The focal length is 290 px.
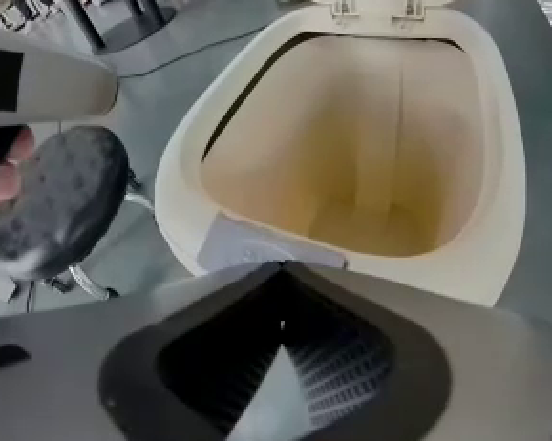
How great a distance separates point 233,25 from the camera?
1.05m

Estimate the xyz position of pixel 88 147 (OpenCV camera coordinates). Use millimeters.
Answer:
(-358, -118, 489)

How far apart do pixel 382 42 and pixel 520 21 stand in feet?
3.15

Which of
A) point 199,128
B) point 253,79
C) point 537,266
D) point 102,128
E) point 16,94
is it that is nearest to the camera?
point 16,94

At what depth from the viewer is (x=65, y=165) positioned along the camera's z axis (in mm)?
483

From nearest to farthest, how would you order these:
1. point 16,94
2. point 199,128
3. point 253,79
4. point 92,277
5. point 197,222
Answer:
point 16,94, point 197,222, point 199,128, point 253,79, point 92,277

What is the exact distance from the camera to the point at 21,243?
0.42 meters

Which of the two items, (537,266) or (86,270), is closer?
(537,266)

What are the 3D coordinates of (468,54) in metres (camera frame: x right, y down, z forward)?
(0.160, -0.124, 0.181)

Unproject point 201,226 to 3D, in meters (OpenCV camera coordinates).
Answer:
(-0.041, 0.004, 0.163)

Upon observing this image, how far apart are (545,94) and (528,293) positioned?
52.0 cm

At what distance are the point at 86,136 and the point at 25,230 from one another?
0.21 metres

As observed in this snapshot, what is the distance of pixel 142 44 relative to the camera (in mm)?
1188

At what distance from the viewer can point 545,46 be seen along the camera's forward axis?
58.8 centimetres

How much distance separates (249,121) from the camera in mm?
243

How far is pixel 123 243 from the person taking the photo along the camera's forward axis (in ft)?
2.20

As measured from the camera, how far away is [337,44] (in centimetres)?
26.3

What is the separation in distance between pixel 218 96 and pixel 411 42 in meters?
0.20

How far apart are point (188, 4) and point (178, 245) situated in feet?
5.80

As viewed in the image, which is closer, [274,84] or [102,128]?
[274,84]

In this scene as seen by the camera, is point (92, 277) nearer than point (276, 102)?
No

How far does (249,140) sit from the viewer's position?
0.25 metres

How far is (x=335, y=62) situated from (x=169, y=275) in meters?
0.53
